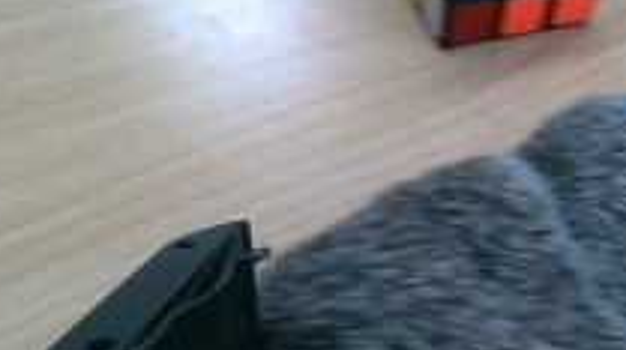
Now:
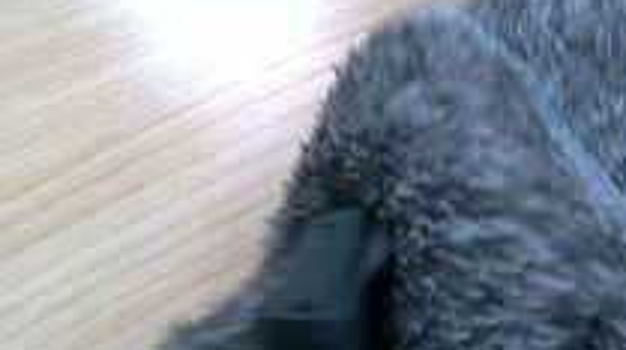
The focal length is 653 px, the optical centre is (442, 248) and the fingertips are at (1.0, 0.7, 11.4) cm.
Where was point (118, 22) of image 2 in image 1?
[141, 65]
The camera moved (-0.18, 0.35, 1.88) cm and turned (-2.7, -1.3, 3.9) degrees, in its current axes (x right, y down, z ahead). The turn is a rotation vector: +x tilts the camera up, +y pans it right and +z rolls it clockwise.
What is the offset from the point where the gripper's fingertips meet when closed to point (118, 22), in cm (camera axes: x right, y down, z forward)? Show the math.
Same point in image 1: (141, 65)
Lens distortion: small
Without the rotation = (141, 65) rotated by (2.7, 1.3, -3.9) degrees = (142, 54)
Disparity in y = 54 − 22 = 32 px
Pixels from centre = 54 − 248 = -194 px
Depth = (focal length × move down − pixels from centre × move ahead) / disparity = (653 × 0.35 − (-194) × 1.88) / 32 = (228.55 − (-364.72)) / 32 = 593.27 / 32 = 18.5 cm
Right of the camera = (x − centre x) × depth / focal length = (118 − 442) × 18.5 / 653 = -9.2 cm
Down from the camera = (y − centre y) × depth / focal length = (22 − 248) × 18.5 / 653 = -6.4 cm
From the fingertips = (right, down, depth) − fingertips = (-9.2, -6.4, 18.5) − (1.0, 0.7, 11.4) = (-10.2, -7.1, 7.1) cm
Would closing now pinch that exact spot? no
